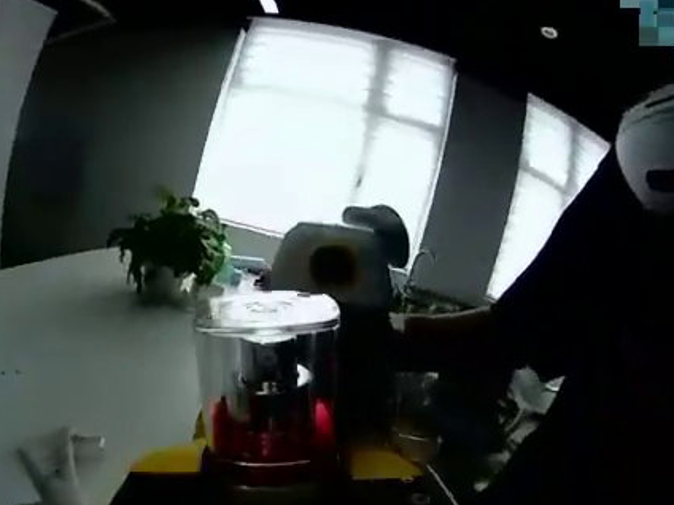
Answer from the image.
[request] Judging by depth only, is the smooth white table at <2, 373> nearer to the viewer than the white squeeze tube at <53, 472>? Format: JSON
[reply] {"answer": false}
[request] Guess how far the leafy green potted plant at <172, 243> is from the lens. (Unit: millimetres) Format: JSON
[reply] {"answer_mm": 943}
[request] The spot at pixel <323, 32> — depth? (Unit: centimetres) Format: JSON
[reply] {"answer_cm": 235.7}
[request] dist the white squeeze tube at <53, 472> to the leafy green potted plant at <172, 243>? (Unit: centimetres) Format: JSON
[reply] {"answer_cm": 85.6}
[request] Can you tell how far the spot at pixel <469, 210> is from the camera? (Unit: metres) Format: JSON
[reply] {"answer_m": 2.435}
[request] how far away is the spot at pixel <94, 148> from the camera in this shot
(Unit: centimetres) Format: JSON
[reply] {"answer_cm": 234.4}
